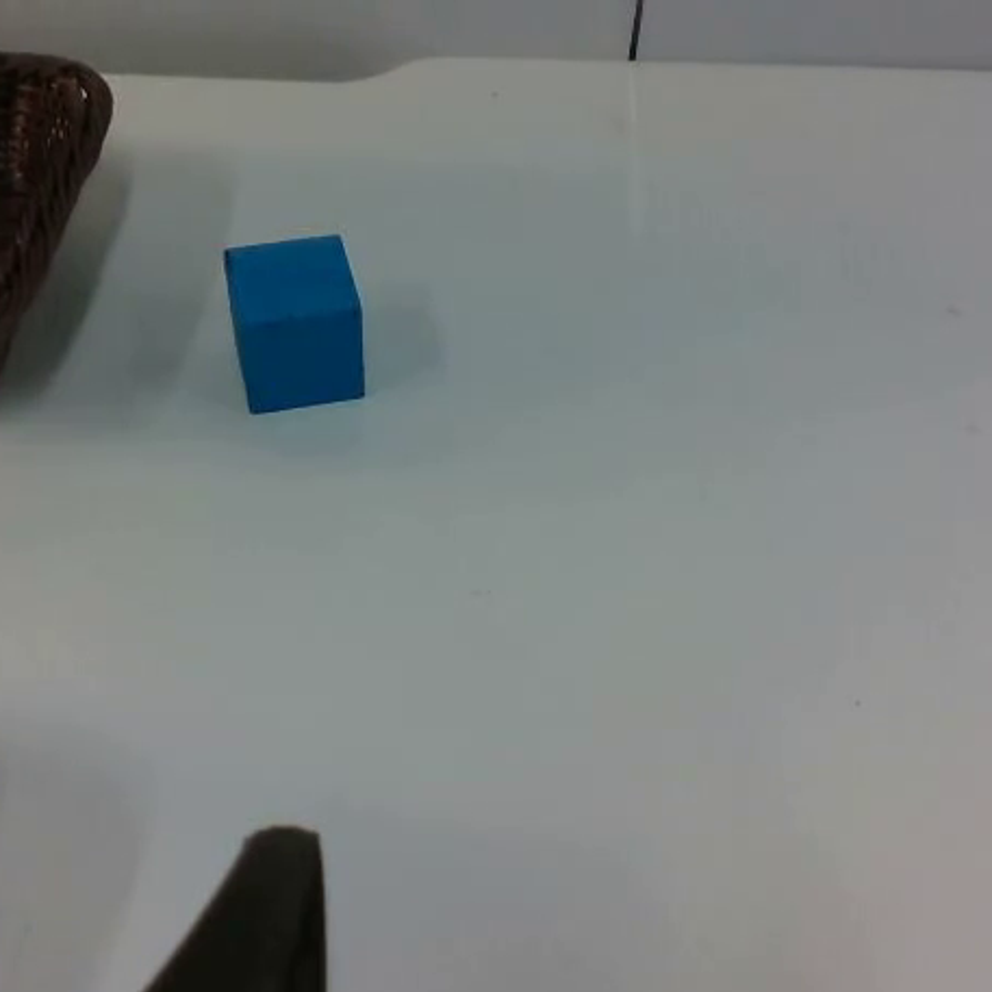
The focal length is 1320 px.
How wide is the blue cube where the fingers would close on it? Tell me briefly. A gripper closing on the blue cube needs an opening of about 4.9 cm.
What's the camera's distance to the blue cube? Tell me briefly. The blue cube sits 51.5 cm from the camera.
